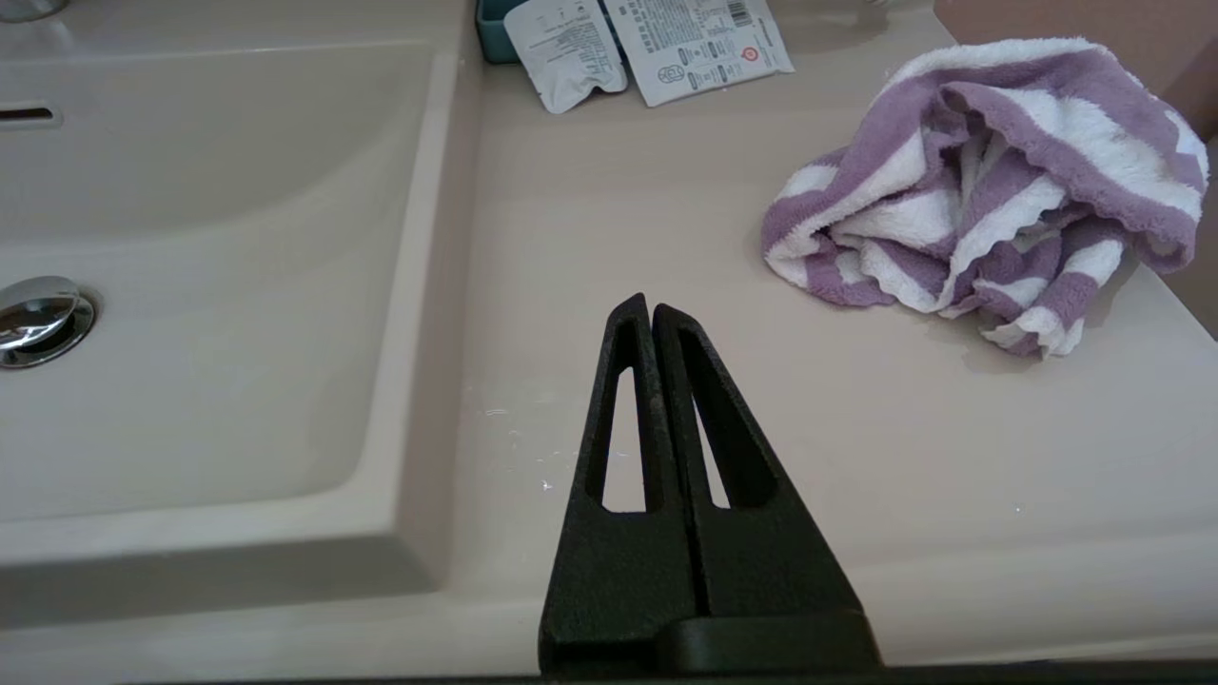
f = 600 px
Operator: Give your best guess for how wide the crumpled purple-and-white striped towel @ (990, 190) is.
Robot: About 149 millimeters.
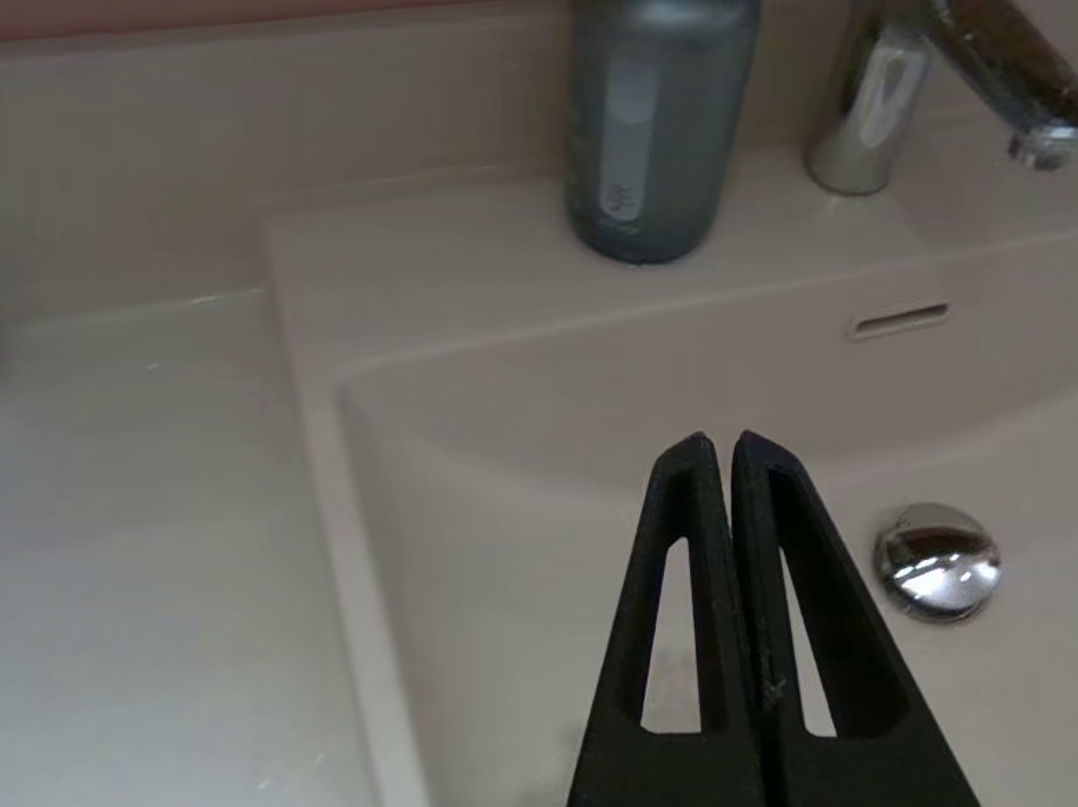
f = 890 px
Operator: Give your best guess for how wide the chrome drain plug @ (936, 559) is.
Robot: About 67 millimeters.
